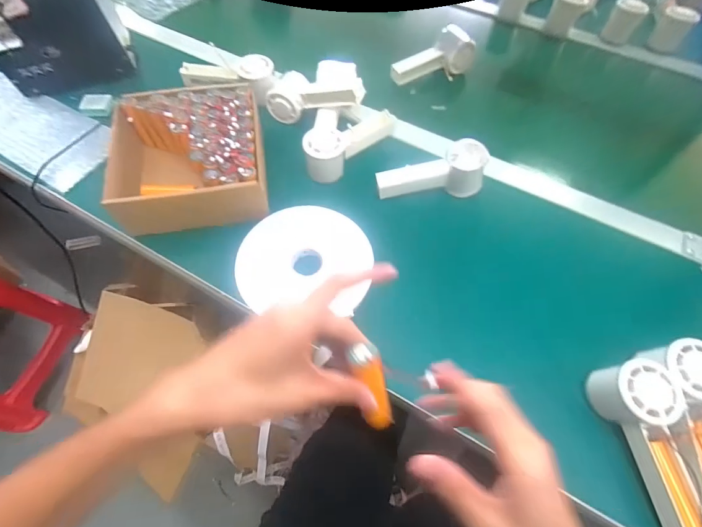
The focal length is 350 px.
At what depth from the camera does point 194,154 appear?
440mm

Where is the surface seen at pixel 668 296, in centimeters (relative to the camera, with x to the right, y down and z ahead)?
(46.7, 4.8, 52.1)

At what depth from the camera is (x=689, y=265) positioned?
18.72 inches

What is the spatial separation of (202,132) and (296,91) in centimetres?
16.3

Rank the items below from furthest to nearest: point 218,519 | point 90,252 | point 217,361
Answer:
1. point 90,252
2. point 218,519
3. point 217,361

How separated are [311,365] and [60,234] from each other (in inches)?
53.91

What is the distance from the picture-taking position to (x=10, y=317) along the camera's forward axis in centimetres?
110.8

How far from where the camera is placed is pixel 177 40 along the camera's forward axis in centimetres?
68.2

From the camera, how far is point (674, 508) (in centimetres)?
31.5

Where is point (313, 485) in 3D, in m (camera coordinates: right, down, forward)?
(-0.061, 0.361, 0.577)

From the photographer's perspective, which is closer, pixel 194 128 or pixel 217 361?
pixel 217 361

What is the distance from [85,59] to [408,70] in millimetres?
528

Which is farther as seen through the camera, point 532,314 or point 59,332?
point 59,332

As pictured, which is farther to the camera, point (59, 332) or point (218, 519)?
point (59, 332)

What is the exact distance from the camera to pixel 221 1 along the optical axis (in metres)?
1.453

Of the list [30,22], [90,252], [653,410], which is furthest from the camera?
[90,252]

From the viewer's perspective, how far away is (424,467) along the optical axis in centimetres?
22.2

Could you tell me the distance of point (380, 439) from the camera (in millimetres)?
596

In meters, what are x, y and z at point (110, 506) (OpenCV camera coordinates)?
(-0.655, 0.662, 0.967)

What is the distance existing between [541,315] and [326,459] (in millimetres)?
431

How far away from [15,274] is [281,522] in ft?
4.013

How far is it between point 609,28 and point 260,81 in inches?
27.08

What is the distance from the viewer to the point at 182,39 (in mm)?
677
